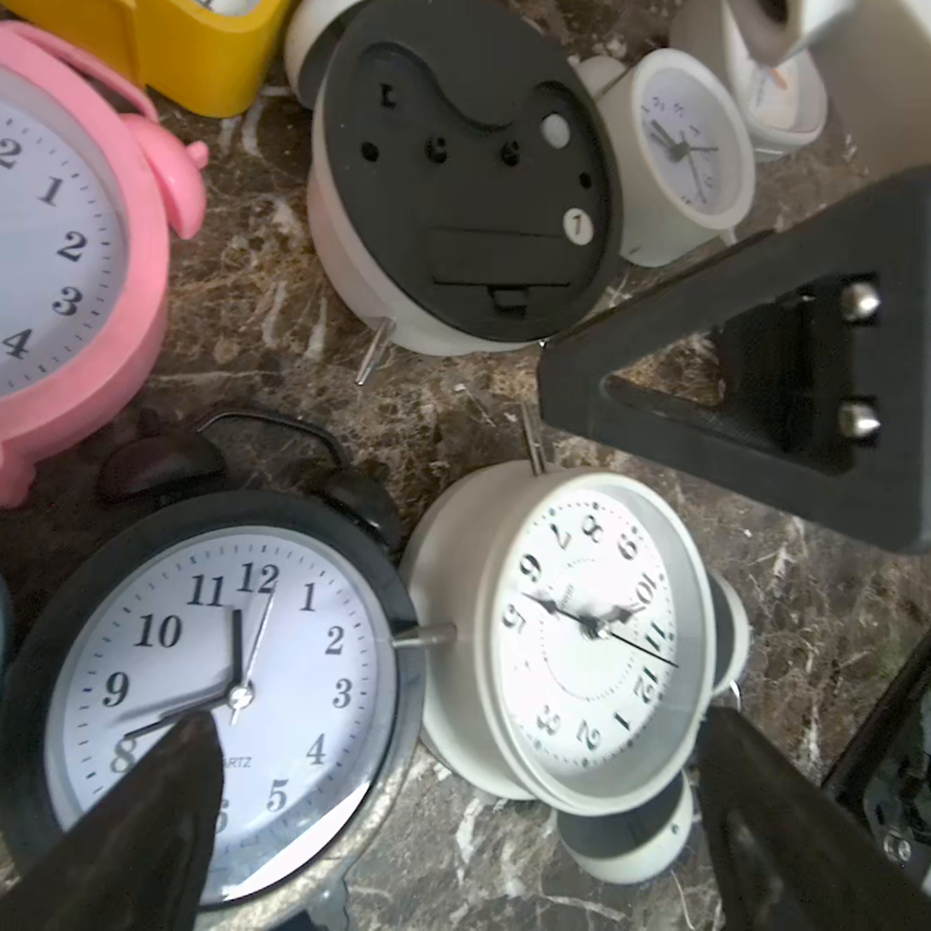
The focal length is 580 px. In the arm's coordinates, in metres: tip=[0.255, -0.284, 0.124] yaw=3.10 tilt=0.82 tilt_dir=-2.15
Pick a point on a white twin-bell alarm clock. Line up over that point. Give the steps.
White twin-bell alarm clock: at (587, 643)
Spot straight below the gripper: (316, 658)
Offset right in the picture ≈ 0.086 m
Offset up in the picture ≈ 0.001 m
Picture right, in the arm's axes = (cos(yaw), sin(yaw)) = (cos(3.10), sin(3.10)) = (-0.999, 0.042)
Picture up, in the arm's axes = (-sin(yaw), cos(yaw)) = (-0.042, -0.999)
Move = offset right × picture right + offset up × picture up = 0.086 × (-0.999, 0.042) + 0.001 × (-0.042, -0.999) = (-0.086, 0.003) m
Goal = tip + move = (0.255, -0.284) + (-0.086, 0.003) = (0.169, -0.281) m
Distance to move = √((-0.086)² + 0.003²) = 0.086 m
Lined up already (within 0.02 m)? 0.086 ≥ 0.02, so no
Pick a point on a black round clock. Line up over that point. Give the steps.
Black round clock: at (221, 687)
Spot straight below the gripper: (316, 658)
Offset right in the picture ≈ -0.025 m
Offset up in the picture ≈ -0.005 m
Picture right, in the arm's axes = (cos(yaw), sin(yaw)) = (cos(3.10), sin(3.10)) = (-0.999, 0.042)
Picture up, in the arm's axes = (-sin(yaw), cos(yaw)) = (-0.042, -0.999)
Move = offset right × picture right + offset up × picture up = -0.025 × (-0.999, 0.042) + (-0.005) × (-0.042, -0.999) = (0.025, 0.004) m
Goal = tip + move = (0.255, -0.284) + (0.025, 0.004) = (0.280, -0.280) m
Distance to move = √(0.025² + 0.004²) = 0.025 m
Lined up already (within 0.02 m)? 0.025 ≥ 0.02, so no
